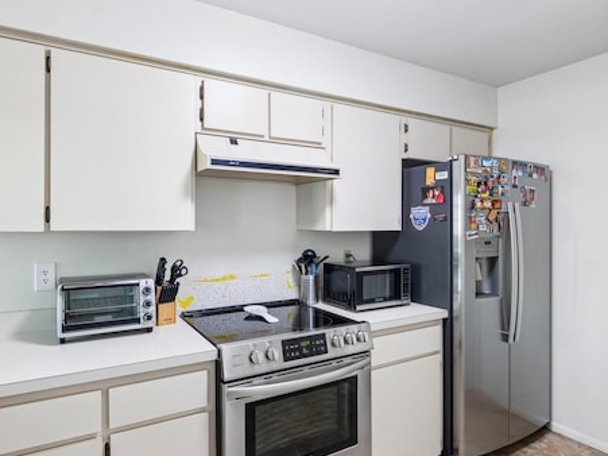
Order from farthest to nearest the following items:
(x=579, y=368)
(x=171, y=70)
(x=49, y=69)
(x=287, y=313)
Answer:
1. (x=579, y=368)
2. (x=287, y=313)
3. (x=171, y=70)
4. (x=49, y=69)

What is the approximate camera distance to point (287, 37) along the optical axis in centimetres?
207

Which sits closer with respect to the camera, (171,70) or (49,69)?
(49,69)

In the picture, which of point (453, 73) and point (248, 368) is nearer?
point (248, 368)

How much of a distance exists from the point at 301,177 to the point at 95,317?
1.26m

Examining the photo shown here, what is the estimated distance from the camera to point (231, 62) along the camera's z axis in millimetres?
1878

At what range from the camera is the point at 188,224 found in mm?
1770

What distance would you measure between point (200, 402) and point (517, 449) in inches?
84.8

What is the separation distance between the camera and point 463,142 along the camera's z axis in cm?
295

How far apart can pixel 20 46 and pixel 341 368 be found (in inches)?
75.9

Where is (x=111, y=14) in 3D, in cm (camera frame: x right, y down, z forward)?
(-84, -92, 157)

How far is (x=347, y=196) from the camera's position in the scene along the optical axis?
2.30 meters

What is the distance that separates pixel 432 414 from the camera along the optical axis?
2.29 meters

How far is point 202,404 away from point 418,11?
2.09 meters

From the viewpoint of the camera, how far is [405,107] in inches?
101

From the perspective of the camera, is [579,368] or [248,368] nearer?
[248,368]

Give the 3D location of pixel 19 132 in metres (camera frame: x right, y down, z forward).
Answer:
(-1.13, -0.38, 1.39)

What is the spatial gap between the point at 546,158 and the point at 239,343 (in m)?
2.52

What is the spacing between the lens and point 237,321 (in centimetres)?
193

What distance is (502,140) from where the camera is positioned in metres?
3.13

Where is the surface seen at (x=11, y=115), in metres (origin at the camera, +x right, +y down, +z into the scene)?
(-1.15, -0.44, 1.38)

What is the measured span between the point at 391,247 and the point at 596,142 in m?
1.40

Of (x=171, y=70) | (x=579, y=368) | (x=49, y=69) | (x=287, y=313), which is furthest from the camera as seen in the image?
(x=579, y=368)
